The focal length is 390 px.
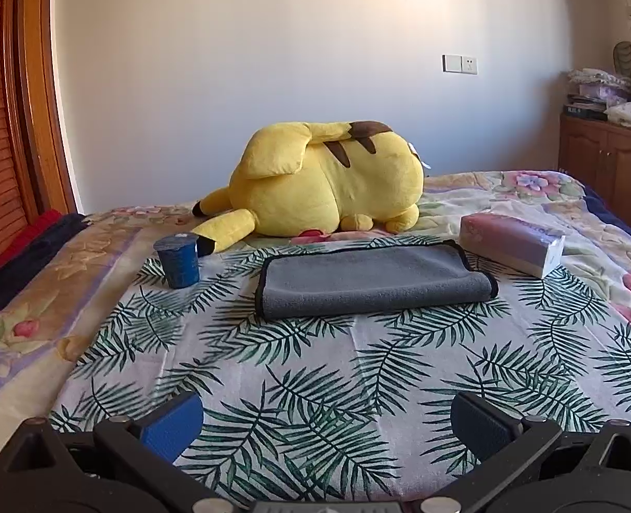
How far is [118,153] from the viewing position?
1.659 meters

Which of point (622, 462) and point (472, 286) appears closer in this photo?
point (622, 462)

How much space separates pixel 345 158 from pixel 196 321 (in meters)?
0.441

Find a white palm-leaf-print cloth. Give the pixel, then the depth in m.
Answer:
(378, 377), 0.336 m

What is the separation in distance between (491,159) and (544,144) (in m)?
0.330

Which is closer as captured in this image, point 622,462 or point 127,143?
point 622,462

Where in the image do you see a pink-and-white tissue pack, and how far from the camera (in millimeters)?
(513, 245), 516 millimeters

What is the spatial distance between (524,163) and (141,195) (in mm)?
1915

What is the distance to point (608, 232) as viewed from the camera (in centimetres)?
69.7

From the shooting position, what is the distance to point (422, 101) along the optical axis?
163.5 centimetres

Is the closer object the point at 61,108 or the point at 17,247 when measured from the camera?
the point at 17,247

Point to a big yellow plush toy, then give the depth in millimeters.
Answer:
(326, 188), 726 millimeters

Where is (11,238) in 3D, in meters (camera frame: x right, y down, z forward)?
(-0.688, -0.068, 0.674)

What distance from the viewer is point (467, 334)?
386 mm

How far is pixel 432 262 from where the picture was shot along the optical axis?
528 mm

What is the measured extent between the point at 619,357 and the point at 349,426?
312mm

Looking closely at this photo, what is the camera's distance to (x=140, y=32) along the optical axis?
4.702ft

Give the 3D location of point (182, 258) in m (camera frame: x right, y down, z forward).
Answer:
(-0.187, -0.001, 0.520)

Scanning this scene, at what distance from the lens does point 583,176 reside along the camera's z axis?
1.518 meters

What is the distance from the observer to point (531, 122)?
1.651 m

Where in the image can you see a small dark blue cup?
(178,260)
